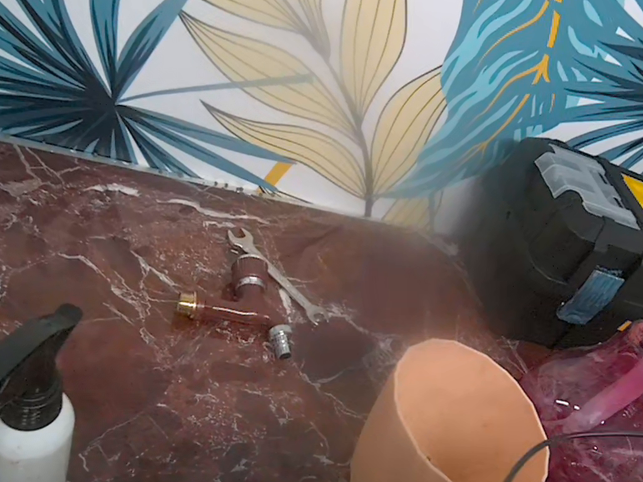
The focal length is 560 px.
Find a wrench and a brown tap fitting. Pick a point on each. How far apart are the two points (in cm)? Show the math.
Wrench: at (239, 240), depth ~ 63.2 cm
Brown tap fitting: at (250, 309), depth ~ 55.3 cm
Offset in the image plane ~ 7.6 cm
Depth offset = 63.2 - 55.3 = 7.9 cm
Straight-line distance = sqrt(offset in the image plane**2 + depth offset**2) = sqrt(7.6**2 + 7.9**2) = 11.0 cm
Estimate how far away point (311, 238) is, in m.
0.70
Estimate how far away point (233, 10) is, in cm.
58.3
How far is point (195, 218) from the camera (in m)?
0.64
